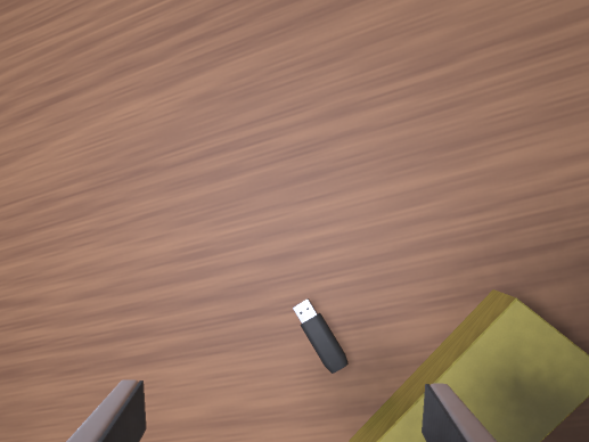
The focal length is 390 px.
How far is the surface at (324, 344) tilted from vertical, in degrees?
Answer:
89
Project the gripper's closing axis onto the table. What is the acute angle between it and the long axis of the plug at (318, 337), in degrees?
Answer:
57
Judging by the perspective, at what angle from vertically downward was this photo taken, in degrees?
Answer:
14
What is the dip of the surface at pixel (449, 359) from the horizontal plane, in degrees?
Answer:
89
